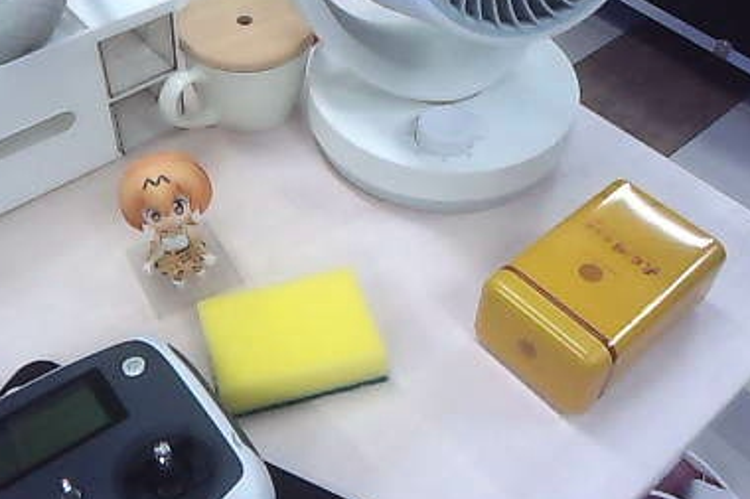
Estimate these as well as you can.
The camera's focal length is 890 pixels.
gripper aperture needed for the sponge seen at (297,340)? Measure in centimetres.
9.9 cm or so.
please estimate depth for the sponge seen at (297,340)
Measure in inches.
Approximately 20.9 in.
